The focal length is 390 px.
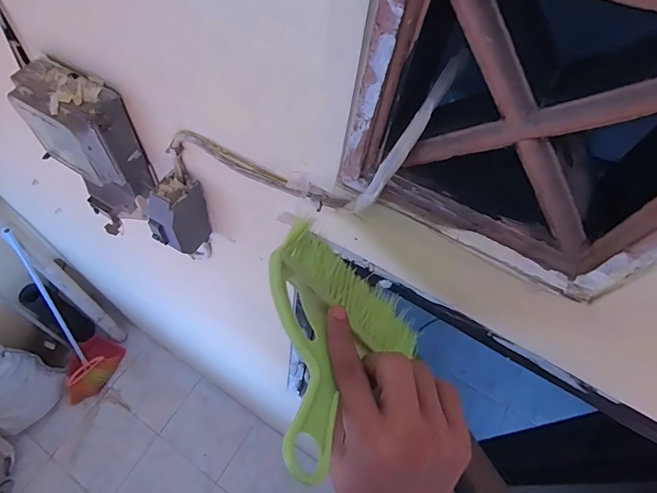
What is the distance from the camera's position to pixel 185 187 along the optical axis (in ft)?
1.54

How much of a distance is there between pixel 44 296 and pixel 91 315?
1.212ft

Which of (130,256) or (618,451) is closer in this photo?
(618,451)

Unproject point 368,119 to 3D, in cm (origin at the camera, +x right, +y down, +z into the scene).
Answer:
(2.6, -9.0, 28.4)

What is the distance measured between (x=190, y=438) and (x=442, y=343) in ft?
5.40

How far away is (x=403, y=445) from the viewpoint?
9.48 inches

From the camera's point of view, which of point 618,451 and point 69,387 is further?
point 69,387

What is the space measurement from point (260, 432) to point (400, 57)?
2.37 metres

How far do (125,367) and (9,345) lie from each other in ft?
2.22

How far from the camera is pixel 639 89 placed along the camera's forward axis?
0.21 meters

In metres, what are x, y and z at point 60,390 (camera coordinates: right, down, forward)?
(-1.688, 0.906, 2.256)

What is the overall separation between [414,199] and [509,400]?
233.1cm

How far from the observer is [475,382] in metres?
2.44

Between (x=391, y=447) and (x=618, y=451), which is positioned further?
(x=618, y=451)

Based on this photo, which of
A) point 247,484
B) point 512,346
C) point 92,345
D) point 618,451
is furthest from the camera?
point 92,345

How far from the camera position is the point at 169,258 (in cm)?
220.9

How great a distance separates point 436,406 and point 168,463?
2.48m

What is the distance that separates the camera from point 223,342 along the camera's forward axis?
2.38 meters

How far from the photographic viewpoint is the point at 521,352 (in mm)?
412

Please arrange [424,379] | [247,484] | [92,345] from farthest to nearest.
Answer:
[92,345]
[247,484]
[424,379]

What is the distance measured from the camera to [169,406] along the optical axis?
2.31 meters

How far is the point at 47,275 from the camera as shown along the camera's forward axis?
1.95m

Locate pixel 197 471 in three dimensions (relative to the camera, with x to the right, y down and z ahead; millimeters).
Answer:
(-768, 1296, 2186)
